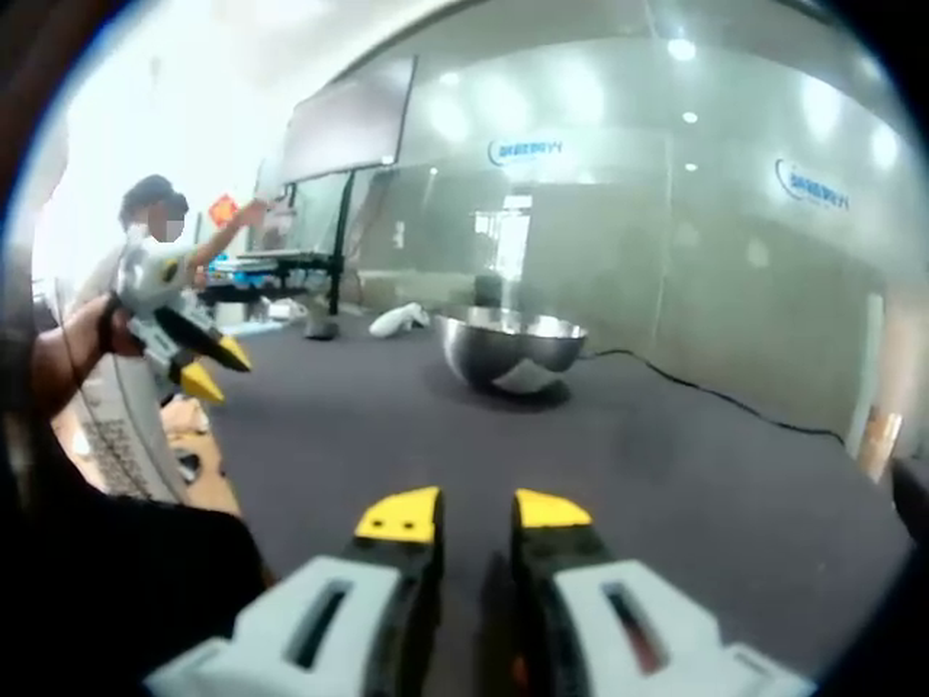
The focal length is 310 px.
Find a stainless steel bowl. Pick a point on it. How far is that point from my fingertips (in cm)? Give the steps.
Where the fingertips would meet: pixel (501, 475), depth ~ 12.8 cm
Stainless steel bowl: pixel (511, 352), depth ~ 29.6 cm
Ahead = object depth - fingertip depth = 29.6 - 12.8 = 16.8 cm
Right of the fingertips ~ 2.3 cm
Down from the fingertips ~ -5.5 cm
Distance = sqrt(ahead**2 + right**2 + down**2) = sqrt(16.8**2 + 2.3**2 + (-5.5)**2) = 17.8 cm
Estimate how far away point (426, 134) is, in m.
0.93
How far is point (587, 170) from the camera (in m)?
0.65
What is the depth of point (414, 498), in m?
0.10
